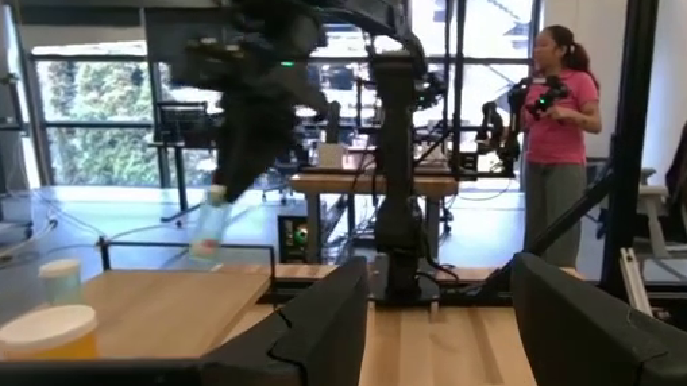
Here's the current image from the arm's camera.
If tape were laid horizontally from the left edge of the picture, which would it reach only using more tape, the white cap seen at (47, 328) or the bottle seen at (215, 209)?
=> The bottle
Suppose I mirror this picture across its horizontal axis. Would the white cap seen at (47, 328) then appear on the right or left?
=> Left
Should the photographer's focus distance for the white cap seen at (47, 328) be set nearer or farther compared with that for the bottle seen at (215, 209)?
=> Nearer
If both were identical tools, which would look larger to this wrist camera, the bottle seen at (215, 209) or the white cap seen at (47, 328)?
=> The white cap
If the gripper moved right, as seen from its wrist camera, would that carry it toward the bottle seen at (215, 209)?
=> No
